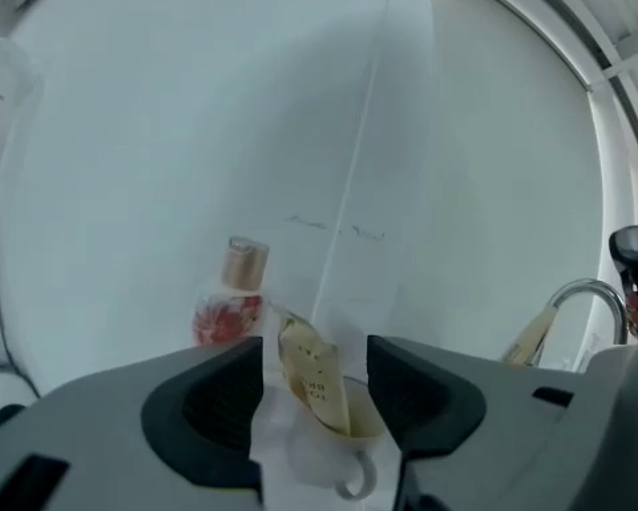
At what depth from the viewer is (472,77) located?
395 millimetres

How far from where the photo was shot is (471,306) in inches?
14.44

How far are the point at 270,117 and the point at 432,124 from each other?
343 millimetres

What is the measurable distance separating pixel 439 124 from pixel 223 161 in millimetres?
440

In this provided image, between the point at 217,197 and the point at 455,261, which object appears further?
the point at 455,261

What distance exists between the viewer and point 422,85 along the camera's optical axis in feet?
0.83

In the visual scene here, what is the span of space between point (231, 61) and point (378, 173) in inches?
11.58

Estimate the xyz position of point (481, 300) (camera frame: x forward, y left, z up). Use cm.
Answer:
(37.2, -36.1, -10.5)

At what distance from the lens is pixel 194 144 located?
231 mm

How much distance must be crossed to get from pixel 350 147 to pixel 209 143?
19.6cm

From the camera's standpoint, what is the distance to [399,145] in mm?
272

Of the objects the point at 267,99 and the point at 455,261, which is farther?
the point at 455,261

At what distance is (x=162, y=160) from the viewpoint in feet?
0.74

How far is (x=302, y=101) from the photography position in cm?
23.5

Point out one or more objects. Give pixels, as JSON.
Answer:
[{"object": "red label", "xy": [227, 308]}, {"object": "handle", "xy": [370, 479]}, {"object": "tan wrapper", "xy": [318, 386]}]

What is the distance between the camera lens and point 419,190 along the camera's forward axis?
12.80 inches

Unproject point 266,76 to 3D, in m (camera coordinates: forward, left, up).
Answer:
(0.227, 0.079, 0.263)

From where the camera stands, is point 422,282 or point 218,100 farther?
point 422,282
